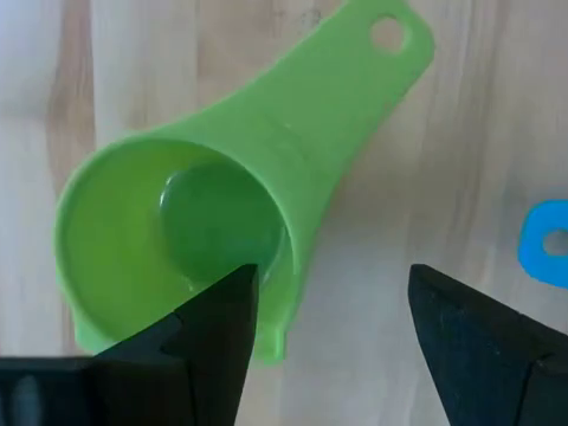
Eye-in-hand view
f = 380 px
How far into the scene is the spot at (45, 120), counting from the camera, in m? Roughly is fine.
It's 0.17 m away.
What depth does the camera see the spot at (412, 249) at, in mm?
About 153 mm from the camera.
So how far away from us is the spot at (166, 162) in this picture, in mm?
Close to 150 mm.
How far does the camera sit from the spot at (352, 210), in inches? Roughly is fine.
The camera is 6 in from the spot at (352, 210).
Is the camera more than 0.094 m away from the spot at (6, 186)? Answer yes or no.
yes
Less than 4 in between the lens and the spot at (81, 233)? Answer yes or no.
no
